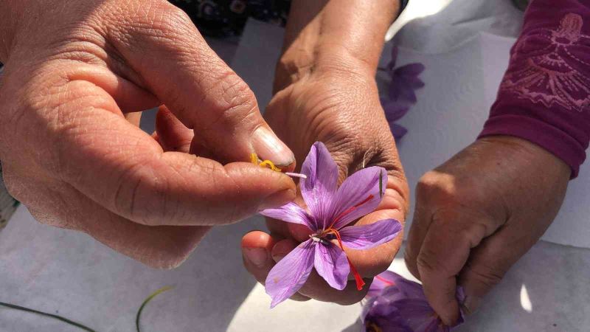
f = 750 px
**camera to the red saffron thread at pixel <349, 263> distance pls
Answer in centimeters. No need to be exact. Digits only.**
28

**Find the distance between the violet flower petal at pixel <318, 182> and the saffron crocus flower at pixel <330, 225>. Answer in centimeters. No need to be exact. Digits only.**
2

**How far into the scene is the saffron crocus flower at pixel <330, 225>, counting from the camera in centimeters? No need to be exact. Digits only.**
29

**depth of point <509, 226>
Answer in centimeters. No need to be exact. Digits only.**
34

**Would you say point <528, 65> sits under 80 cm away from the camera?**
Yes.

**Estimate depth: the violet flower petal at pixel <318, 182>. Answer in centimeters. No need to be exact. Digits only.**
27

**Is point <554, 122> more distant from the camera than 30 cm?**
Yes.

